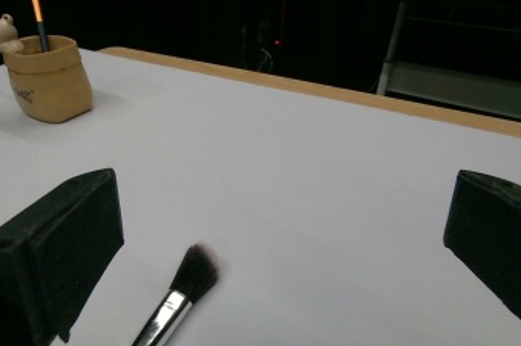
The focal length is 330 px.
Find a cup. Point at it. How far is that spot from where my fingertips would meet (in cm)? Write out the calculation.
Where the fingertips would meet: at (278, 192), depth ≈ 11.2 cm
Cup: at (48, 78), depth ≈ 34.1 cm
Forward = object depth - fingertip depth = 34.1 - 11.2 = 22.9 cm
Right of the fingertips ≈ -21.9 cm
Down from the fingertips ≈ -10.0 cm
Total distance = sqrt(forward^2 + right^2 + down^2) = sqrt(22.9^2 + (-21.9)^2 + (-10.0)^2) = 33.2 cm
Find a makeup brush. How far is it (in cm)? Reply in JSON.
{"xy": [196, 274], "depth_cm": 18.7}
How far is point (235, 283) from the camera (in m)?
0.198
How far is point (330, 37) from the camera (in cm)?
157.7
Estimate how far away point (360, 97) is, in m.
0.475
